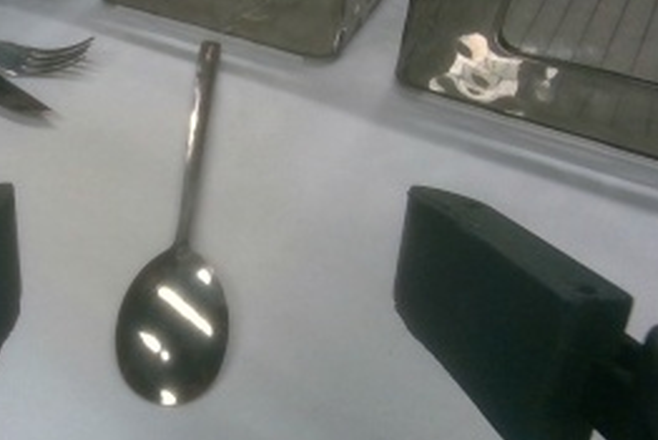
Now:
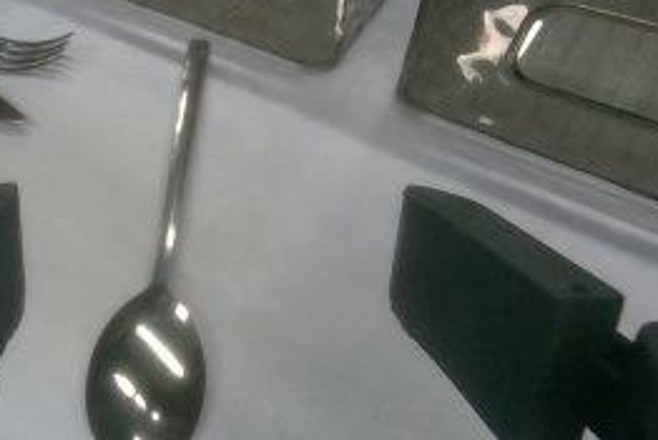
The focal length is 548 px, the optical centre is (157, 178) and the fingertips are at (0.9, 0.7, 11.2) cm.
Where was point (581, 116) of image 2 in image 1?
[570, 83]
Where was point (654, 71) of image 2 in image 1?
[640, 32]
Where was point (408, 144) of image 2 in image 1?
[408, 120]
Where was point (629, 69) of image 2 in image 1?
[615, 31]
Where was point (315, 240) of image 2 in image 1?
[325, 204]
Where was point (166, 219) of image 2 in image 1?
[186, 191]
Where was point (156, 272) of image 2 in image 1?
[179, 234]
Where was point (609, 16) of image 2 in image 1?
out of view
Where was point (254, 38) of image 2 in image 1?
[262, 37]
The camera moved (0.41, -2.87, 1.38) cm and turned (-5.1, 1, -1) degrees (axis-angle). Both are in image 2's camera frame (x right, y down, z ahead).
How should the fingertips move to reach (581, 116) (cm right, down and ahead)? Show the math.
Match in image 1: (570, 83)
Lens distortion: small
Without the rotation = (570, 83) rotated by (5.1, -1, 1) degrees = (565, 41)
Parallax in y = 41 − 116 = -75 px
Pixels from centre = 41 − 178 = -137 px
Depth = (focal length × move down − pixels from centre × move ahead) / parallax = (548 × (-2.87) − (-137) × 1.38) / (-75) = (-1572.76 − (-189.06)) / (-75) = -1383.7 / (-75) = 18.4 cm
Right of the camera ≈ 14.4 cm
Down from the camera ≈ -2.1 cm
From the fingertips = (right, down, depth) − fingertips = (14.4, -2.1, 18.4) − (0.9, 0.7, 11.2) = (13.5, -2.8, 7.2) cm
Between the fingers? no
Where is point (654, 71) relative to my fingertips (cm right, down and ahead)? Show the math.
Match in image 1: (640, 32)
Lens distortion: small
Without the rotation = (640, 32) rotated by (5.1, -1, 1) degrees = (639, -10)
Parallax in y = -10 − 71 = -81 px
Pixels from centre = -10 − 178 = -188 px
Depth = (focal length × move down − pixels from centre × move ahead) / parallax = (548 × (-2.87) − (-188) × 1.38) / (-81) = (-1572.76 − (-259.44)) / (-81) = -1313.32 / (-81) = 16.2 cm
Right of the camera = (x − centre x) × depth / focal length = (654 − 157) × 16.2 / 548 = 14.7 cm
Down from the camera = (y − centre y) × depth / focal length = (71 − 178) × 16.2 / 548 = -3.2 cm
From the fingertips = (right, down, depth) − fingertips = (14.7, -3.2, 16.2) − (0.9, 0.7, 11.2) = (13.8, -3.9, 5.0) cm
Between the fingers? no
